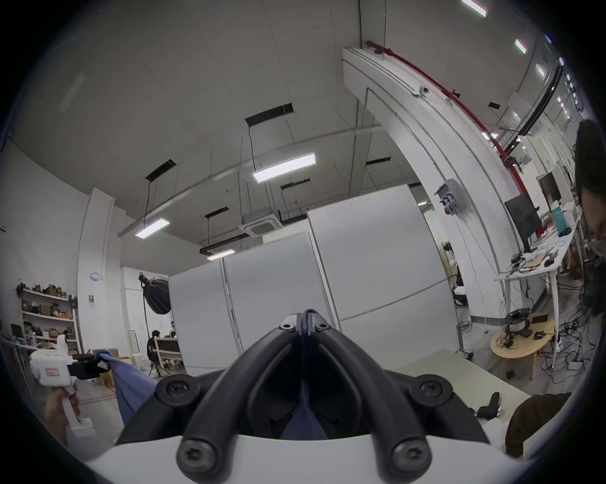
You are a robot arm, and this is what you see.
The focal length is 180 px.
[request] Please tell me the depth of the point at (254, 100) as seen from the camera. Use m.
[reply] 3.263m
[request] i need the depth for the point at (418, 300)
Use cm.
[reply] 141.7cm
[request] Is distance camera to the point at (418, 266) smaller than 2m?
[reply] yes
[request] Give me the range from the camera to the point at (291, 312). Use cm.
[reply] 162.0cm
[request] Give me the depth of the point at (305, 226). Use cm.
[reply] 208.6cm
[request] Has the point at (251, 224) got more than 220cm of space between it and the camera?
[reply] yes
